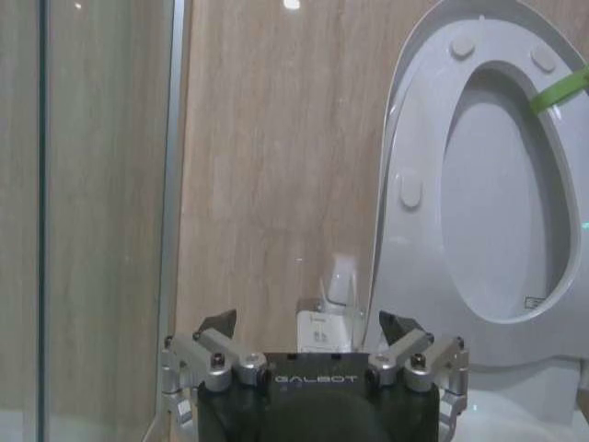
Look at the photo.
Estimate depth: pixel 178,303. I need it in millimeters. 791 millimeters.
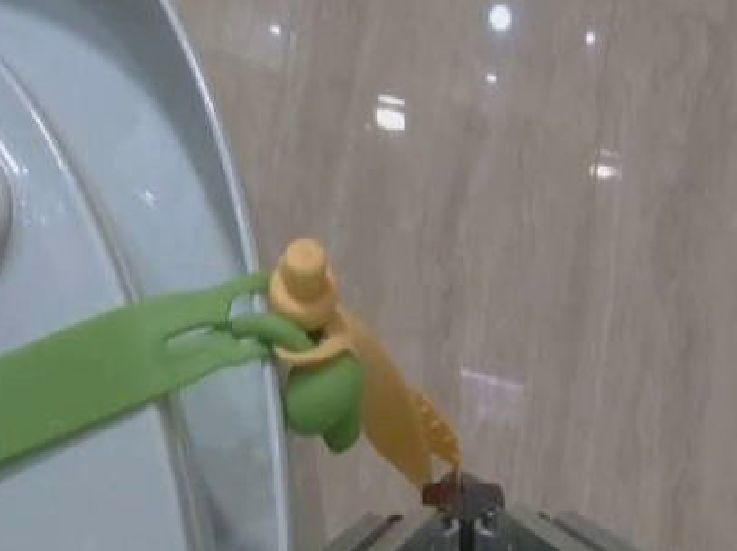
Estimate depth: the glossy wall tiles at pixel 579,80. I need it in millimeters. 523 millimeters.
